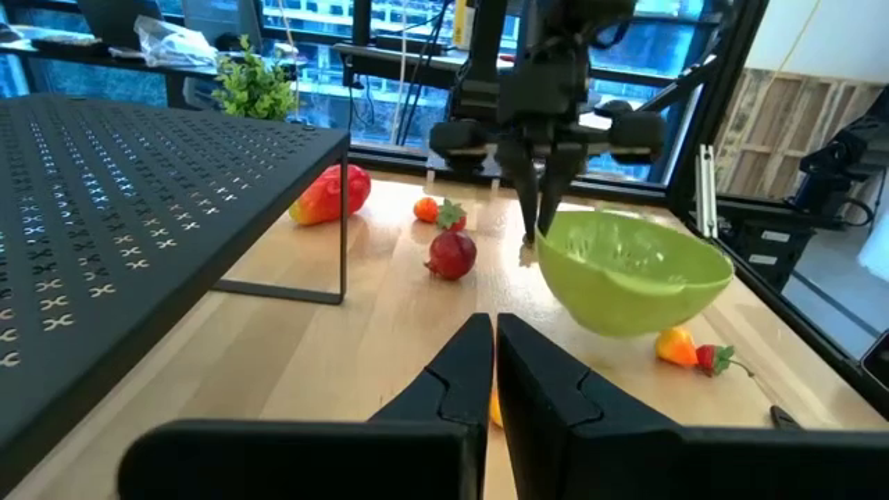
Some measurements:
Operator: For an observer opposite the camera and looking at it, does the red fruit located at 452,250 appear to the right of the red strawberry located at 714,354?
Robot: Yes
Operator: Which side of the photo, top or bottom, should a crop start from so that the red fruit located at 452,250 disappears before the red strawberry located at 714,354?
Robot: Top
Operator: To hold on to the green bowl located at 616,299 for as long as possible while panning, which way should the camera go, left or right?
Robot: Right
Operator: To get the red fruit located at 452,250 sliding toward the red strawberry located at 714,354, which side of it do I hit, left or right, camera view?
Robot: Left
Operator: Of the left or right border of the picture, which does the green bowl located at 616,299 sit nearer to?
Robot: Right
